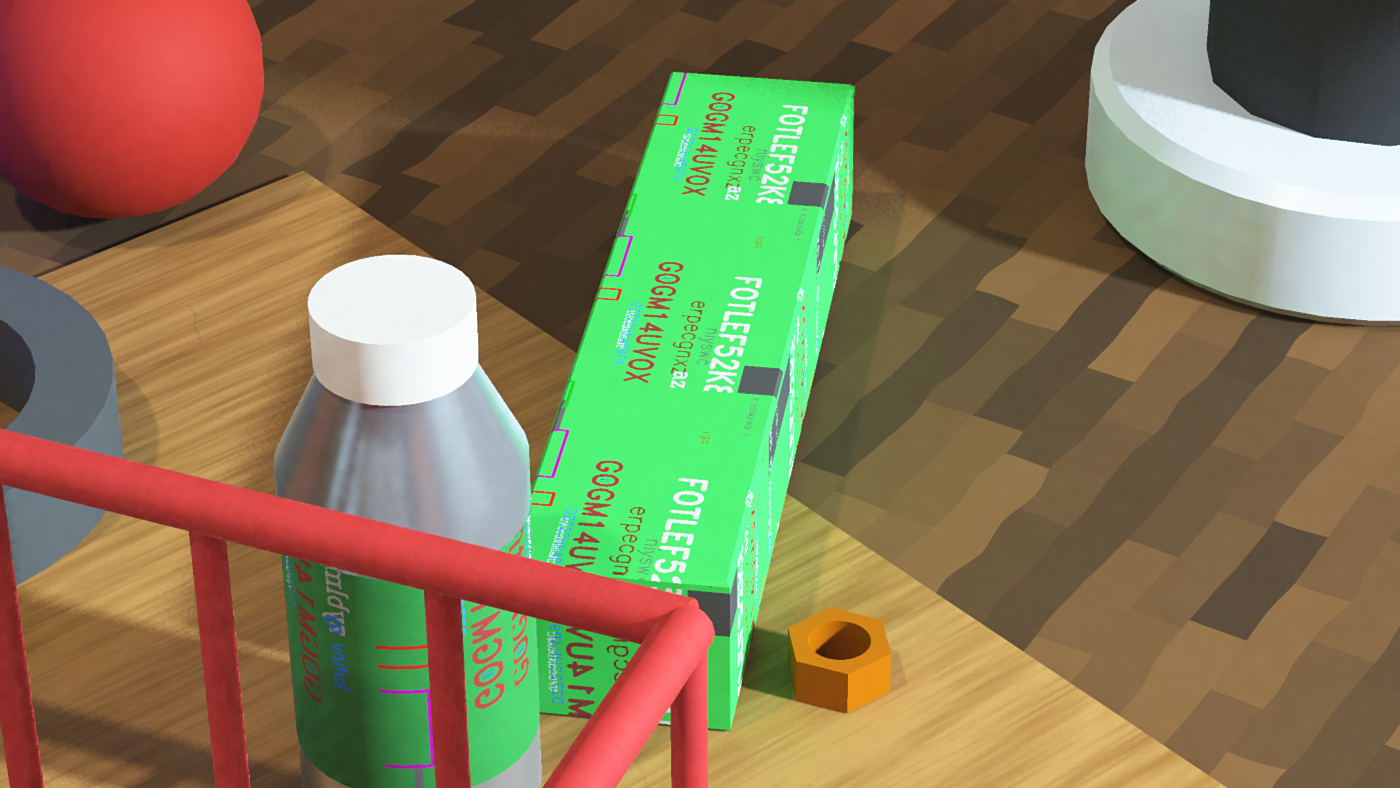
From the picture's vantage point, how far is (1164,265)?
2.838 feet

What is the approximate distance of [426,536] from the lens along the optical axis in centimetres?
61.2

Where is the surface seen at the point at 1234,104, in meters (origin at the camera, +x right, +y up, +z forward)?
(0.128, 0.069, 0.867)

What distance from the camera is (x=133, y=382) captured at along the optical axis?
2.717 ft

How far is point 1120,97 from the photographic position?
0.871m

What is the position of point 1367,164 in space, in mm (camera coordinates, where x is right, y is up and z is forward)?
(155, 53, 843)

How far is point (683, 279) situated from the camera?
79.4 cm

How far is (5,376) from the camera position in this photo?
0.815 meters

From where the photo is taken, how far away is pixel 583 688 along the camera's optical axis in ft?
2.367

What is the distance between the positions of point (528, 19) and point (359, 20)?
4.6 cm

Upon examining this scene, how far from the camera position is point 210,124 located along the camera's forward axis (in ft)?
2.821

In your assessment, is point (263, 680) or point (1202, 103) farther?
point (1202, 103)

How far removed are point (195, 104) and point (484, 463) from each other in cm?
23.0

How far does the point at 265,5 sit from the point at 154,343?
0.173m

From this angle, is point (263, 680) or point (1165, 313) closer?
point (263, 680)

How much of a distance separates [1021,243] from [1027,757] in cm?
19.9

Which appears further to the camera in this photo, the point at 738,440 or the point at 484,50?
the point at 484,50
